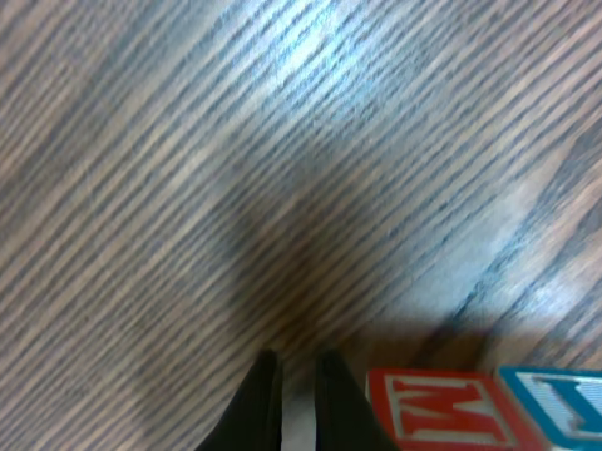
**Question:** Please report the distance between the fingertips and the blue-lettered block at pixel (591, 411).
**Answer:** About 6 centimeters from the blue-lettered block at pixel (591, 411).

